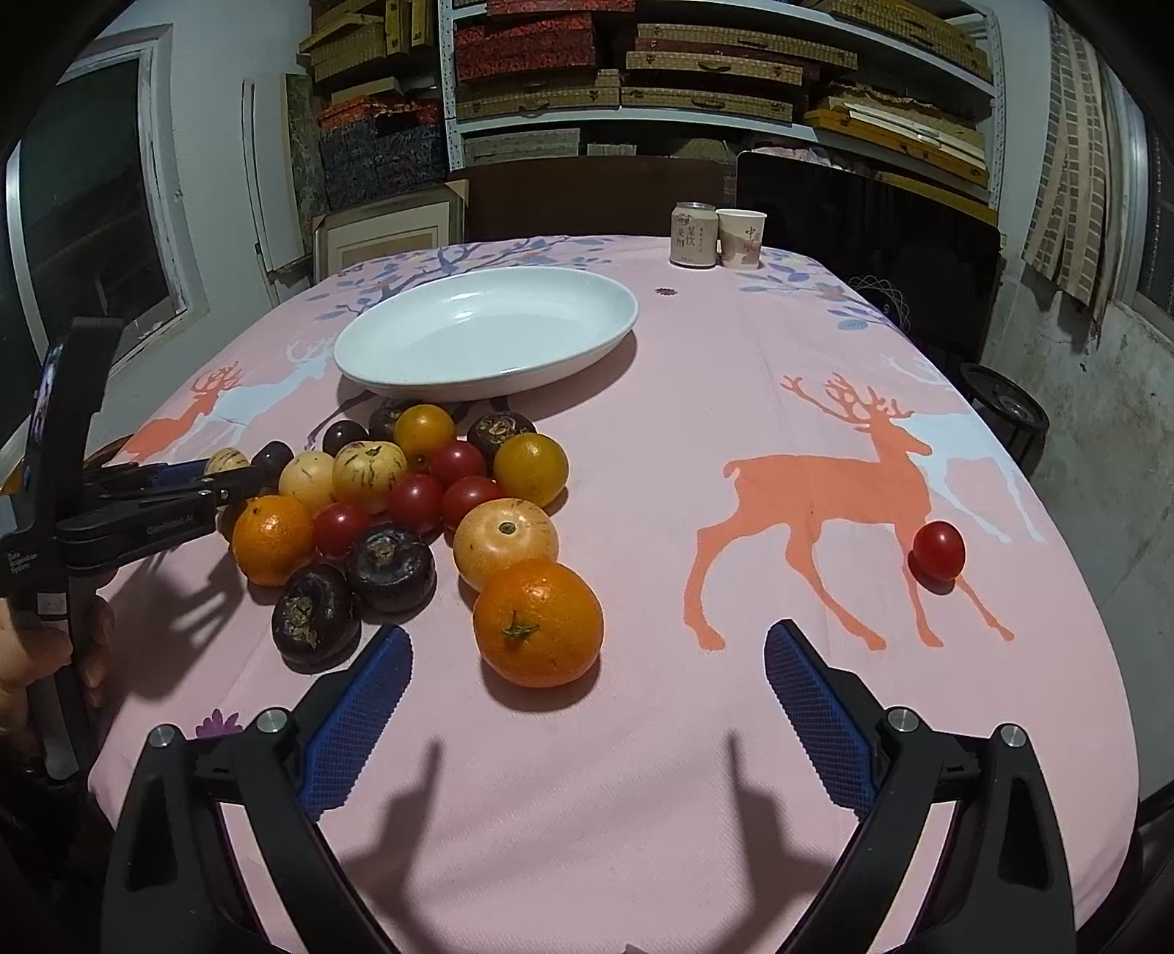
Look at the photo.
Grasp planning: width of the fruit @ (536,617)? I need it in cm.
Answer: roughly 4.4 centimetres
